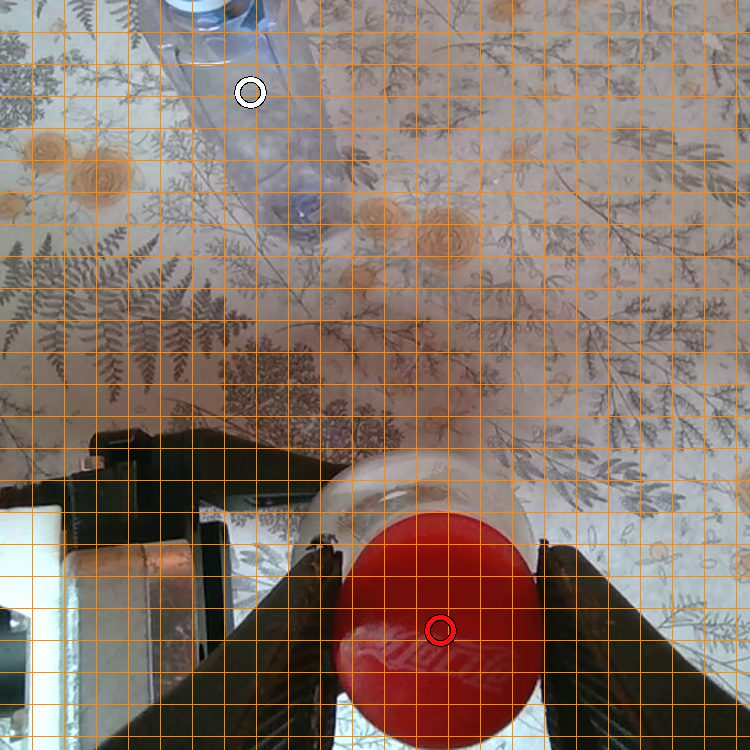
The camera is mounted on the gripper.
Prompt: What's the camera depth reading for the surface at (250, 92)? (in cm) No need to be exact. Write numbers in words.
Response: Twenty-four centimetres.

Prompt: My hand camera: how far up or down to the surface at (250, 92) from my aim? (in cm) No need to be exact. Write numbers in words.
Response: Up by six centimetres.

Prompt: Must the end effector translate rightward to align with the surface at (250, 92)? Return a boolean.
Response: False

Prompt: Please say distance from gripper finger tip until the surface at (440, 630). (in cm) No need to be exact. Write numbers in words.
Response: One centimetre.

